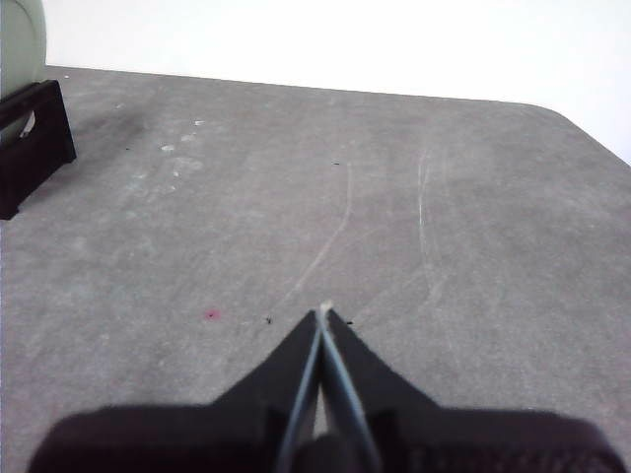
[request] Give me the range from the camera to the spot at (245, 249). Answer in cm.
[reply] 34.8
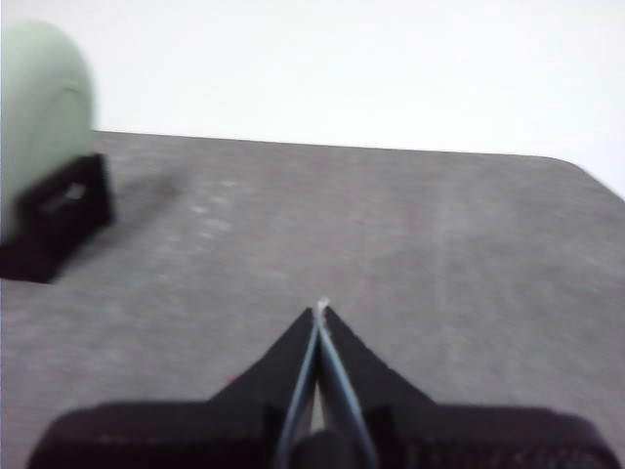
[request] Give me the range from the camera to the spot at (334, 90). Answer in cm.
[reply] 70.0
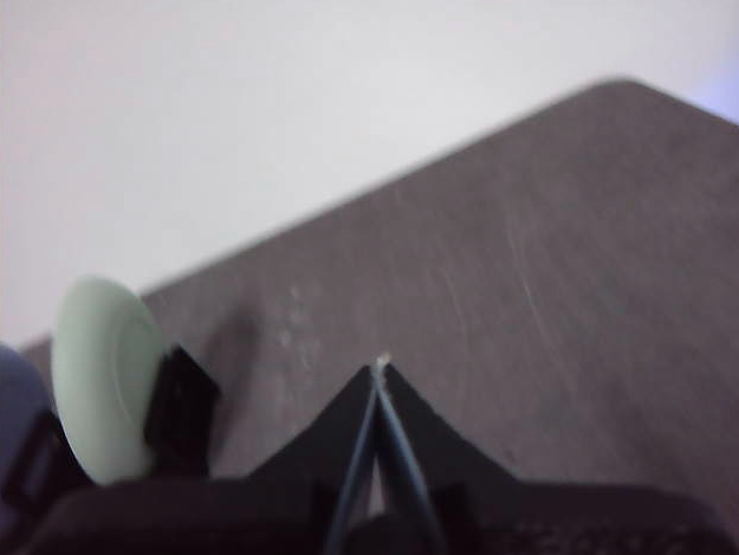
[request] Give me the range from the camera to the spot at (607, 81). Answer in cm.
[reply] 77.0
